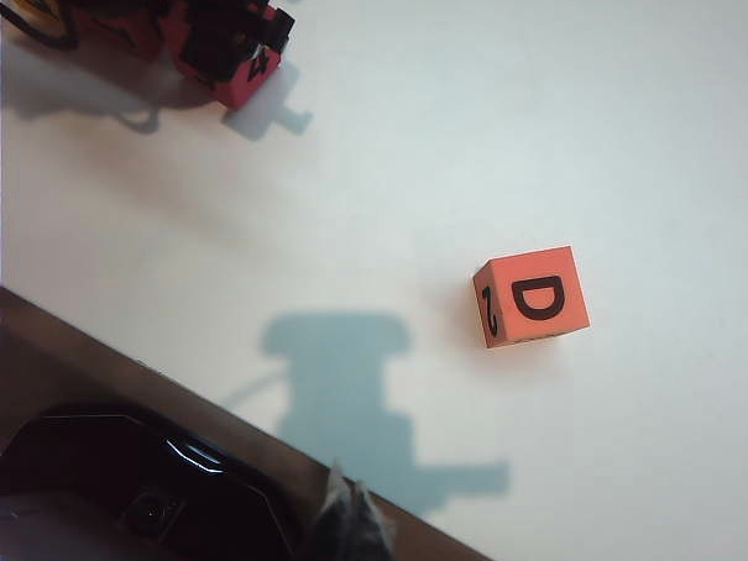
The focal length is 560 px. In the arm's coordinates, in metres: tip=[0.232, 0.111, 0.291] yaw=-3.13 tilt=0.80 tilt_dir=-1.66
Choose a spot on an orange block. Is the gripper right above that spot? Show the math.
Orange block: pixel (528, 294)
Spot straight below the gripper: (349, 447)
Offset right in the picture ~ 0.103 m
Offset up in the picture ~ 0.091 m
Picture right, in the arm's axes = (cos(yaw), sin(yaw)) = (cos(-3.13), sin(-3.13)) = (-1.000, -0.012)
Picture up, in the arm's axes = (-sin(yaw), cos(yaw)) = (0.012, -1.000)
Move = offset right * picture right + offset up * picture up = 0.103 * (-1.000, -0.012) + 0.091 * (0.012, -1.000) = (-0.102, -0.092) m
Target = tip + move = (0.232, 0.111) + (-0.102, -0.092) = (0.130, 0.019) m
Distance to move = sqrt((-0.102)**2 + (-0.092)**2) = 0.137 m
Lined up (within 0.02 m)? 0.137 >= 0.02, so no
